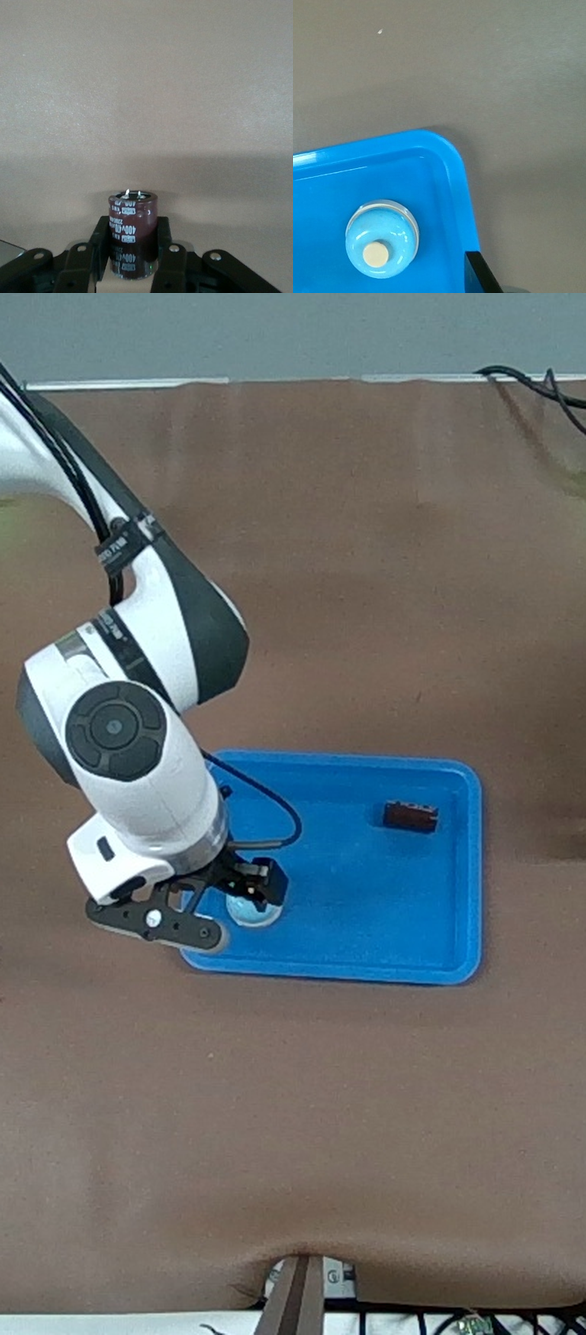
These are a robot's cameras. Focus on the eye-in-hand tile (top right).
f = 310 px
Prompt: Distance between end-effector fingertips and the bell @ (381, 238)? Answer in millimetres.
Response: 76

